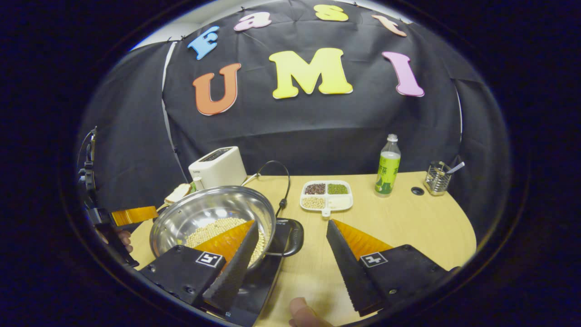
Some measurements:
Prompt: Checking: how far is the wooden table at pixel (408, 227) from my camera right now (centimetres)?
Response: About 25.2 centimetres.

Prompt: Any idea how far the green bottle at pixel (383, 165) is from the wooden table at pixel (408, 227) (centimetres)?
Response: It comes to 21.4 centimetres.

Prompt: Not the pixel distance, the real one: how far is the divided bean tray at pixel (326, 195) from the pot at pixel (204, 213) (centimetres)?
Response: About 34.9 centimetres.

